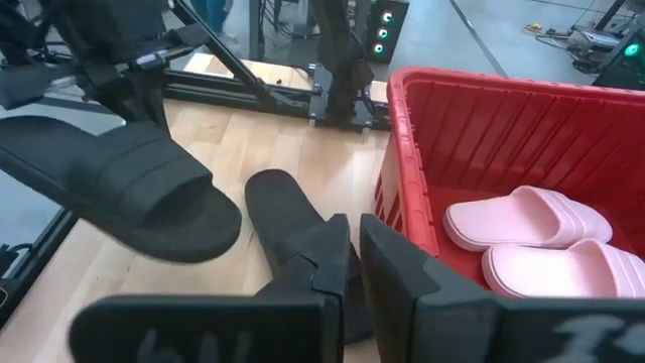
What distance separates the spot at column 347, row 211 from the camera? (in inches) No need to be exact.
21 inches.

How far away does the spot at column 405, row 193 sit from the point where this was shot? (in inches) No need to be exact.
11 inches.

As seen in the photo, which lies farther from the camera: the spot at column 357, row 263 or the spot at column 528, row 68?
The spot at column 528, row 68.

how far away is the spot at column 362, row 194 from the camera in this shot
(in inches) No need to be exact.
22 inches.

How far from the camera would you say the spot at column 224, row 106 is? (in inches) No need to be exact.
26 inches.

